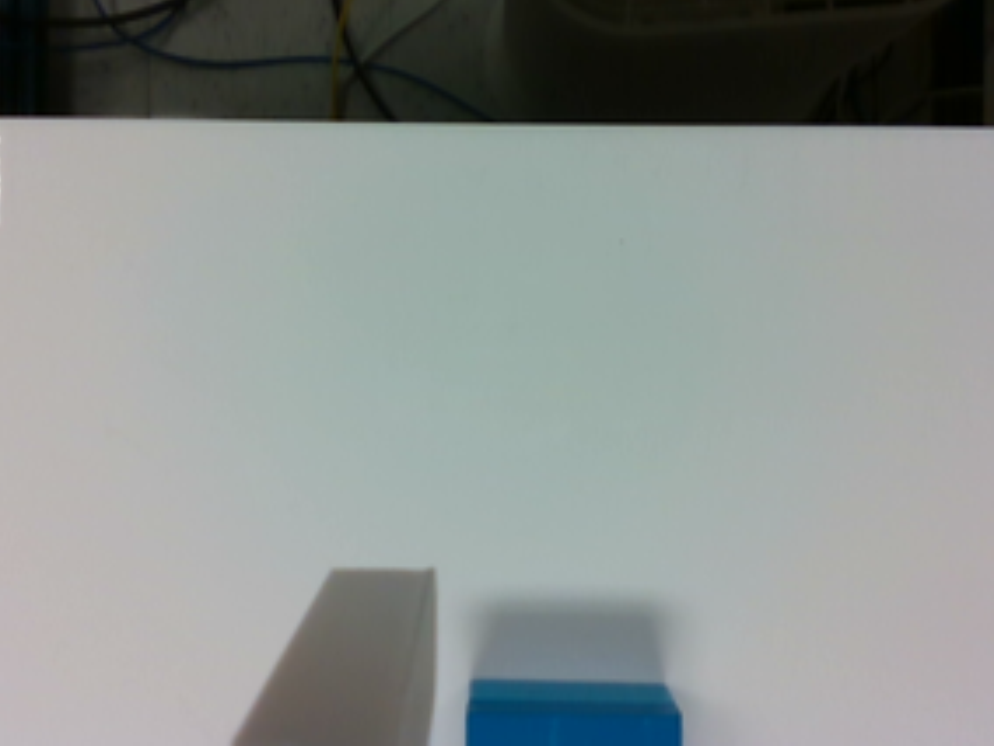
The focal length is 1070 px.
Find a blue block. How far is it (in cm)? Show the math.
Location: (509, 712)
Edges: (470, 712), (677, 712)
Size in pixels = 677 - 470 = 207 px
Real size ≈ 6.6 cm
Depth = focal length · real size / size in pixels = 1070 · 6.6 / 207 = 34.1 cm
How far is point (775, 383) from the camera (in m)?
0.368
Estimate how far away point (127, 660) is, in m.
0.370
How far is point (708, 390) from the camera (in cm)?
36.8
